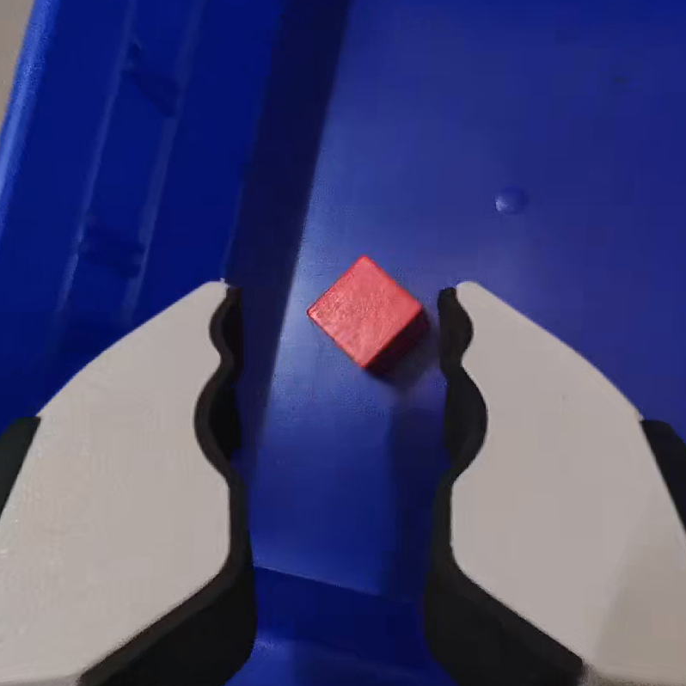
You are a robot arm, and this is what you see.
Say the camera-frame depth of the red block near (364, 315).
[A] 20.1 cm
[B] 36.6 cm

A

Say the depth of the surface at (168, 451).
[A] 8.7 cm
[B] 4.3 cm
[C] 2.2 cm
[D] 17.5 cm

A

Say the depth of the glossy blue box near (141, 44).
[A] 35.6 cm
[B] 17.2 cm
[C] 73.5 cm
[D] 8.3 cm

B

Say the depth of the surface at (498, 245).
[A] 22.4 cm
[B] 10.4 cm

A

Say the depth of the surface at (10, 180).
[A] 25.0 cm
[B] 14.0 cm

B

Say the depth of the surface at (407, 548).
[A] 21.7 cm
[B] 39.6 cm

A

